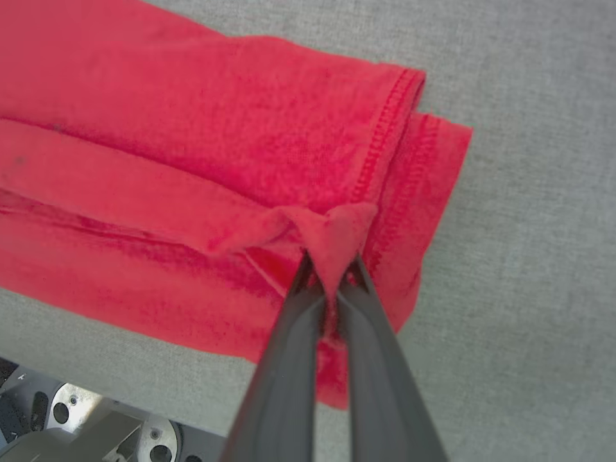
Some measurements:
From the viewpoint of this photo, the point at (27,429) is 424mm away.
Between the point at (75,394) and the point at (66,221), the one that comes first in depth is the point at (66,221).
The range from the camera to the point at (348,183) is 121mm.
The point at (245,341) has a depth from the camera of 140mm.
